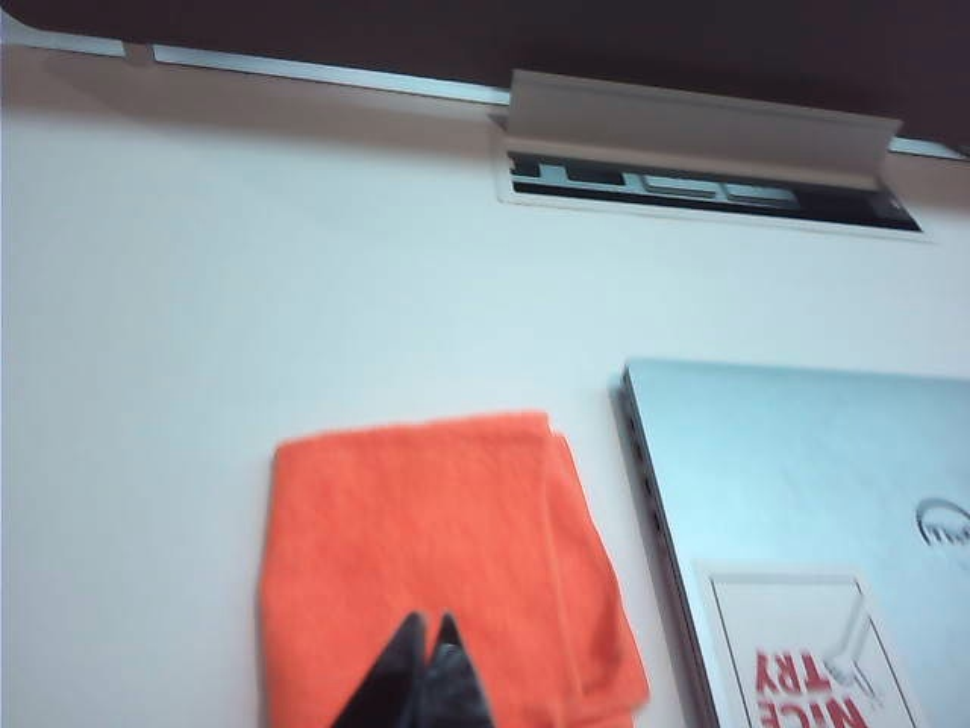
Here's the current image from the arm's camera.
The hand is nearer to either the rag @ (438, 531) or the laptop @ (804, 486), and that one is the rag.
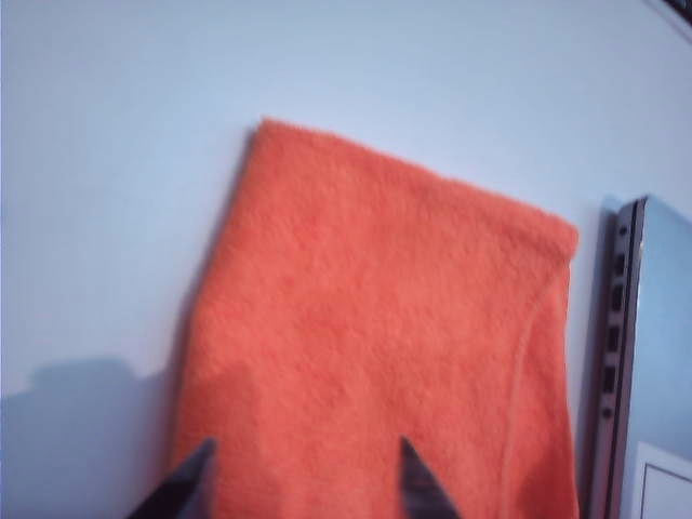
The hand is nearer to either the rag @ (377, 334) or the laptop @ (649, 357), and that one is the rag.
